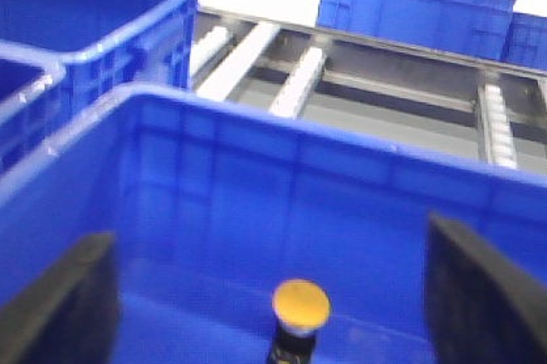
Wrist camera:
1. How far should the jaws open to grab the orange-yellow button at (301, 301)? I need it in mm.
about 39 mm
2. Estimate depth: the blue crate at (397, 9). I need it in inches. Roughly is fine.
about 59 in
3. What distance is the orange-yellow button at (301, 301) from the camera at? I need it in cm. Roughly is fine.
about 43 cm
